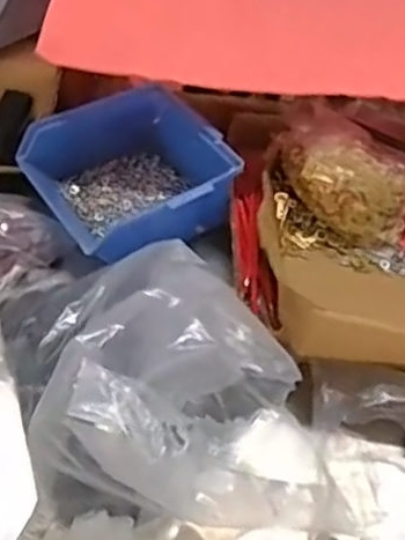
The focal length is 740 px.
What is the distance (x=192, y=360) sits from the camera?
1.204 ft

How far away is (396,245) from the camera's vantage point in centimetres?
56.8

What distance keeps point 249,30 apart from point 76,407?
1.248 feet

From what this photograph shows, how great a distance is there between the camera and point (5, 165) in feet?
1.960

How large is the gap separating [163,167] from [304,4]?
0.179 metres

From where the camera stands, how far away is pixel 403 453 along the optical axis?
483 mm

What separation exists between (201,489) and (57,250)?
0.235m

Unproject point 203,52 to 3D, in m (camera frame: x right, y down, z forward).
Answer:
(0.000, -0.171, 0.573)

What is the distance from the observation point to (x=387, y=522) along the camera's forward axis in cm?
44.1

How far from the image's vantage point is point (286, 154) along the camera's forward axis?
1.924 feet

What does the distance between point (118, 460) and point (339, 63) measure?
14.11 inches

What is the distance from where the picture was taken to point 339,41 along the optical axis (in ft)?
1.920

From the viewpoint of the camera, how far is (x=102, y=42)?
561 mm

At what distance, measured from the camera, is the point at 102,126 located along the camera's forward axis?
592mm

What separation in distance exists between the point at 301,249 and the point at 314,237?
0.66 inches

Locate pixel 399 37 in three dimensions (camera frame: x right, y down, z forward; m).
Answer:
(0.161, -0.192, 0.613)

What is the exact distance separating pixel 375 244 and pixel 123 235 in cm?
19.0

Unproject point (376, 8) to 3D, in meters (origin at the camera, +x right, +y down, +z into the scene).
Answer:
(0.150, -0.226, 0.640)
